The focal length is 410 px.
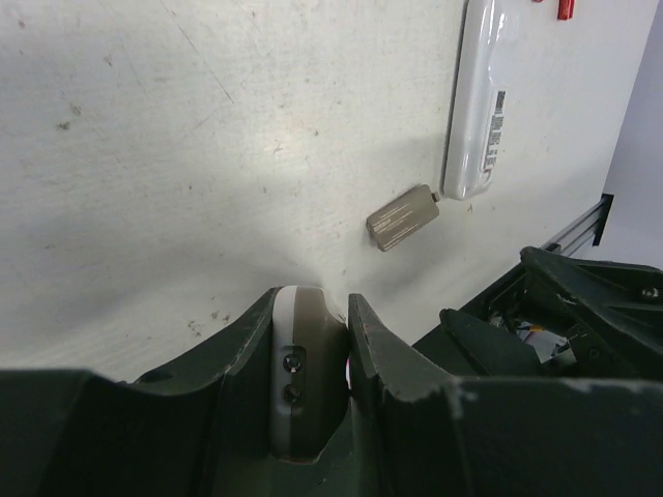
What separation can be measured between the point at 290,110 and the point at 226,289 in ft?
0.292

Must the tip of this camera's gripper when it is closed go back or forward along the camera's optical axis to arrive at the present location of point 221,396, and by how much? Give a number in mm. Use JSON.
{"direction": "back", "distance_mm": 84}

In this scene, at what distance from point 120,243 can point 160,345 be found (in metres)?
0.052

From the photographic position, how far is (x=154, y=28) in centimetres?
13.7

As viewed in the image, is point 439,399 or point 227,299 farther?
point 227,299

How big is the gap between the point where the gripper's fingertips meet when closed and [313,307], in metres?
0.033

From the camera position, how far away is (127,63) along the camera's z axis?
135mm

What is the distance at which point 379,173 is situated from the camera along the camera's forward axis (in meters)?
0.244

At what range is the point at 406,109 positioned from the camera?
9.55 inches

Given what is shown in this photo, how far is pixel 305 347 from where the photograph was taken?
0.368 ft

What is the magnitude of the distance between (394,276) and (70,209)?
0.209 m

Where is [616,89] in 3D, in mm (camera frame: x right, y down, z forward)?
(366, -208, 512)

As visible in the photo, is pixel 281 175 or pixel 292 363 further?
pixel 281 175

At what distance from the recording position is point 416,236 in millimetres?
297

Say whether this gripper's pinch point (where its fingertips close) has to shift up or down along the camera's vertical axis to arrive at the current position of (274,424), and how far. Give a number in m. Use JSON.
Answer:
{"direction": "down", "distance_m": 0.029}

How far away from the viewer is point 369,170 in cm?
23.8

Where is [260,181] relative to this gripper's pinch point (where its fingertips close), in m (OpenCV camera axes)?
(-0.027, -0.050, 0.038)

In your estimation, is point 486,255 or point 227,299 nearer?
point 227,299

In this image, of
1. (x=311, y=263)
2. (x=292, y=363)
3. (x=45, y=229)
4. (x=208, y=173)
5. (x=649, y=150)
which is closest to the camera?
(x=292, y=363)

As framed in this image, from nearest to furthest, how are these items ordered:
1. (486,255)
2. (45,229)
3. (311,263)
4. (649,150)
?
(45,229)
(311,263)
(486,255)
(649,150)

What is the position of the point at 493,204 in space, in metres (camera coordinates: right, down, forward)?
(0.150, -0.044, 0.370)

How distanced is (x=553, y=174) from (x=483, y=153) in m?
0.230

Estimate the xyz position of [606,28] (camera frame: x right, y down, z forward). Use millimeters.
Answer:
(289, -234, 420)

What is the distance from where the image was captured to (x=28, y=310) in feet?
0.456

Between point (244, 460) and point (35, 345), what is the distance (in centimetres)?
10.8

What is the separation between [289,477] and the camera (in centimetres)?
28.3

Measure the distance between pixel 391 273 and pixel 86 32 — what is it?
0.220 m
